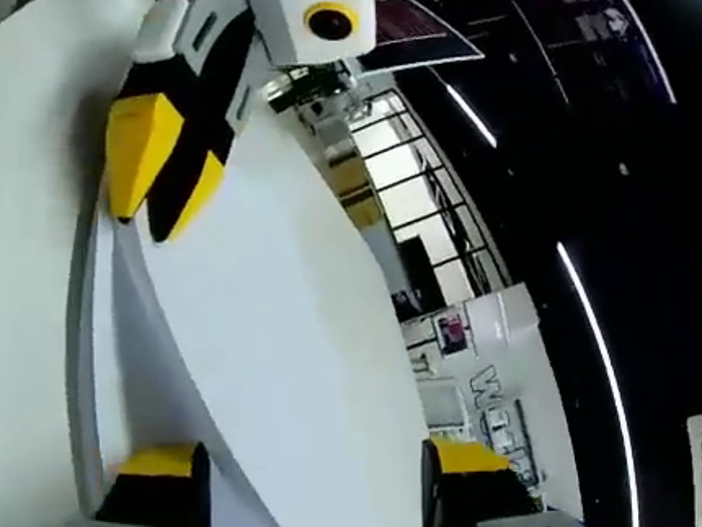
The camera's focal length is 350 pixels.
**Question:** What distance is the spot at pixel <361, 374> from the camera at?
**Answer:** 45.9 cm from the camera.

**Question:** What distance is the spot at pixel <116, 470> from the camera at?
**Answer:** 7.4 cm from the camera.

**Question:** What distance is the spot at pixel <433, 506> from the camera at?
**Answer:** 7.7 cm from the camera.

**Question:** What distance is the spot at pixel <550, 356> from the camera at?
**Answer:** 462.0 cm from the camera.

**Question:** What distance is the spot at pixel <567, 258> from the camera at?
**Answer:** 328.4 cm from the camera.

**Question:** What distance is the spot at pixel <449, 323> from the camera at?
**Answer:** 306.1 cm from the camera.

